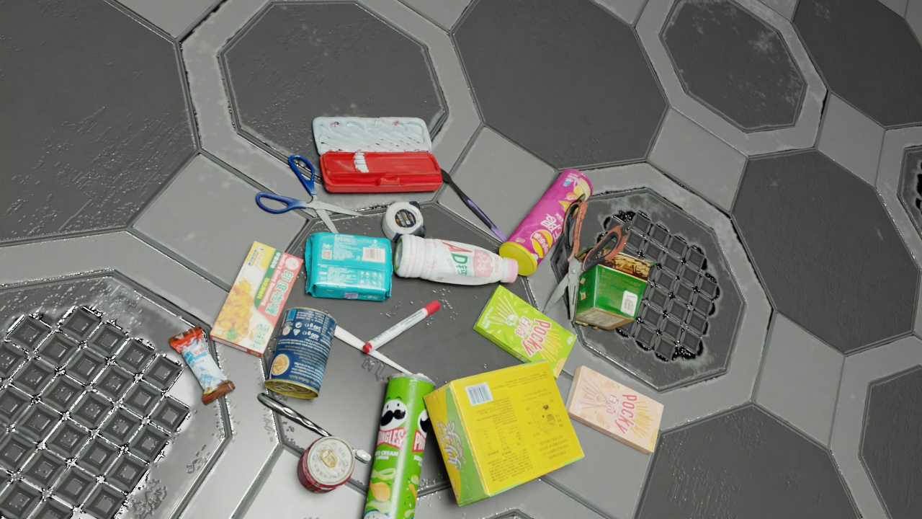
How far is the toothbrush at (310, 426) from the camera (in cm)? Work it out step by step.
Opposite edges: (257, 395), (370, 460)
Actual size across the view ≈ 18.1 cm
Apparent size = √((370 - 257)² + (460 - 395)²) = 130 px
Focal length ≈ 660 px
Depth = focal length × actual size / apparent size = 660 × 18.1 / 130 = 91.9 cm
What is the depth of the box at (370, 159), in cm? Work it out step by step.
Opposite edges: (319, 166), (439, 166)
Actual size across the view ≈ 20.1 cm
Apparent size = 439 - 319 = 120 px
Depth = focal length × actual size / apparent size = 660 × 20.1 / 120 = 110.6 cm
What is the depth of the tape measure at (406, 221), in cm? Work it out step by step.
Opposite edges: (381, 221), (423, 221)
Actual size across the view ≈ 6.8 cm
Apparent size = 423 - 381 = 42 px
Depth = focal length × actual size / apparent size = 660 × 6.8 / 42 = 106.9 cm
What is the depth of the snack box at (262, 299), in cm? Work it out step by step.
Opposite edges: (277, 250), (235, 347)
Actual size across the view ≈ 15.4 cm
Apparent size = √((277 - 235)² + (347 - 250)²) = 106 px
Depth = focal length × actual size / apparent size = 660 × 15.4 / 106 = 95.9 cm
